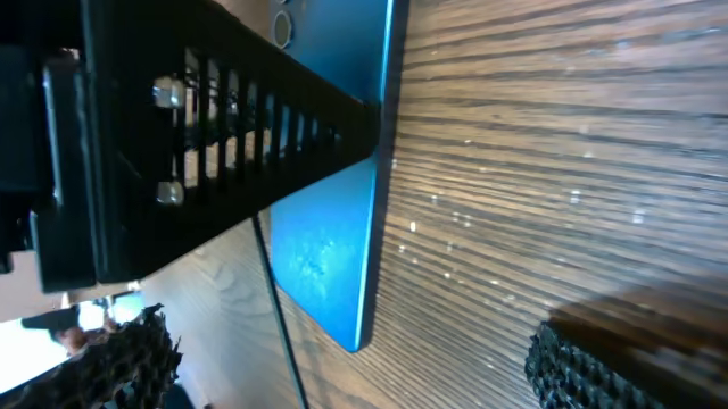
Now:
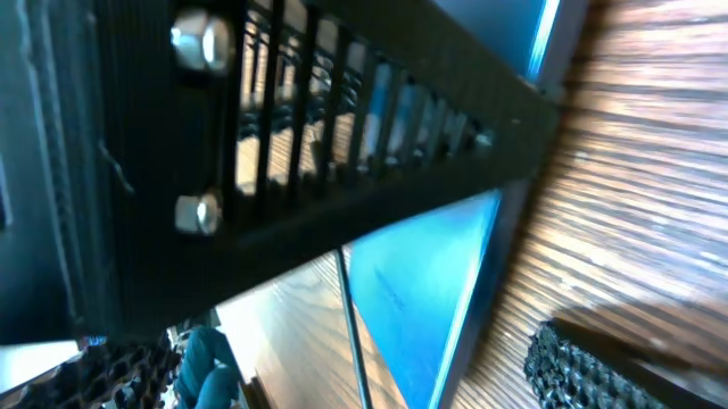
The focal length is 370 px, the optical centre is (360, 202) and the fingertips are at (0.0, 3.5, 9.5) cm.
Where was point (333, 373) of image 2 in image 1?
[273, 372]
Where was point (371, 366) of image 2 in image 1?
[300, 355]
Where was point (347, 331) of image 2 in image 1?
[277, 328]
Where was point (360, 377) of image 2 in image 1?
[291, 366]
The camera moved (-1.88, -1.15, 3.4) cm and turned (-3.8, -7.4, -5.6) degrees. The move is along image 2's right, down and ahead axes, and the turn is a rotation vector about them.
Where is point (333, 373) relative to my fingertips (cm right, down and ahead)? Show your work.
Match in image 1: (273, 372)
Lens distortion: small
Without the rotation = (273, 372) rotated by (3.8, 7.4, 5.6) degrees = (310, 333)
Shift in y = 333 − 373 = -40 px
Pixels from centre = 333 − 202 = 131 px
Depth = (focal length × move down − pixels from centre × move ahead) ÷ shift = (370 × (-1.15) − 131 × 3.4) ÷ (-40) = (-425.5 − 445.4) ÷ (-40) = -870.9 ÷ (-40) = 21.8 cm
Right of the camera = (x − centre x) × depth ÷ focal length = (333 − 360) × 21.8 ÷ 370 = -1.6 cm
Down from the camera = (y − centre y) × depth ÷ focal length = (373 − 202) × 21.8 ÷ 370 = 10.1 cm
From the fingertips = (right, down, depth) − fingertips = (-1.6, 10.1, 21.8) − (0.0, 3.5, 9.5) = (-1.6, 6.6, 12.3) cm
Between the fingers? no
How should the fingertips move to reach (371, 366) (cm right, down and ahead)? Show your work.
Match in image 1: (300, 355)
Lens distortion: small
Without the rotation = (300, 355) rotated by (3.8, 7.4, 5.6) degrees = (336, 321)
Shift in y = 321 − 366 = -45 px
Pixels from centre = 321 − 202 = 119 px
Depth = (focal length × move down − pixels from centre × move ahead) ÷ shift = (370 × (-1.15) − 119 × 3.4) ÷ (-45) = (-425.5 − 404.6) ÷ (-45) = -830.1 ÷ (-45) = 18.4 cm
Right of the camera = (x − centre x) × depth ÷ focal length = (371 − 360) × 18.4 ÷ 370 = 0.5 cm
Down from the camera = (y − centre y) × depth ÷ focal length = (366 − 202) × 18.4 ÷ 370 = 8.2 cm
From the fingertips = (right, down, depth) − fingertips = (0.5, 8.2, 18.4) − (0.0, 3.5, 9.5) = (0.5, 4.7, 8.9) cm
Between the fingers? no
